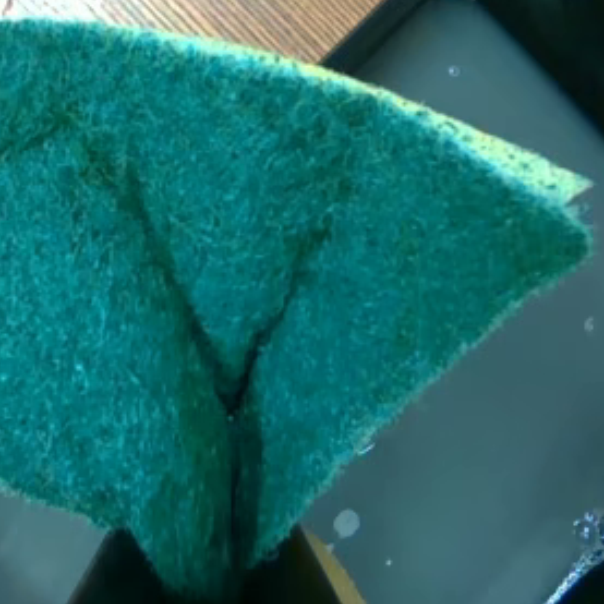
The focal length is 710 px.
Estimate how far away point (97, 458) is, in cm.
7.7
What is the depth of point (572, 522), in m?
0.232
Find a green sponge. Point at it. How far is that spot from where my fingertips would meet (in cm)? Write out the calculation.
Where the fingertips would meet: at (202, 516), depth ≈ 9.5 cm
Green sponge: at (197, 245), depth ≈ 7.6 cm
Forward = object depth − fingertip depth = 7.6 − 9.5 = -1.9 cm
Right of the fingertips ≈ 0.0 cm
Down from the fingertips ≈ -3.6 cm
Straight-line distance = √(forward² + right² + down²) = √((-1.9)² + 0.0² + (-3.6)²) = 4.1 cm
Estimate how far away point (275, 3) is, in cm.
23.5
